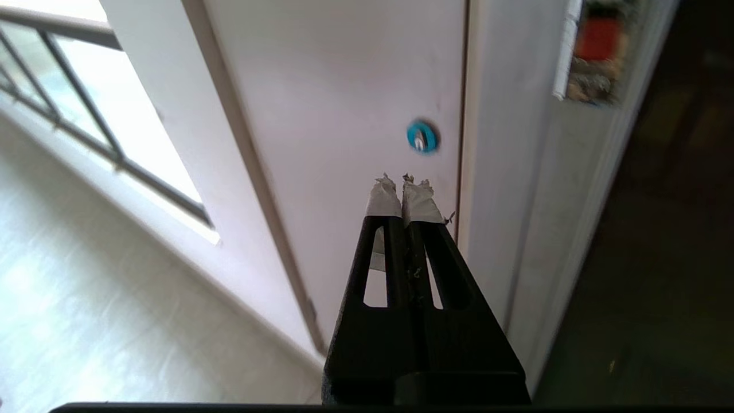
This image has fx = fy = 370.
(1) From where the camera is, is the surface at (219, 67) the more distant one compared to the surface at (504, 199)? (Y/N)
Solution: Y.
(2) Pick the nearer of the surface at (445, 200) and the surface at (561, 70).
Solution: surface at (561, 70)
(3) Is it the surface at (515, 108) or the surface at (219, 346) that's closer to the camera?
Solution: surface at (515, 108)
(4) What distance is the surface at (287, 80) from the camera at? Give it in cm. Just the number.
Solution: 60.2
(5) Tell me the distance between the surface at (561, 70) and the surface at (515, 108). Give it in cm. Just the number.
Solution: 5.5
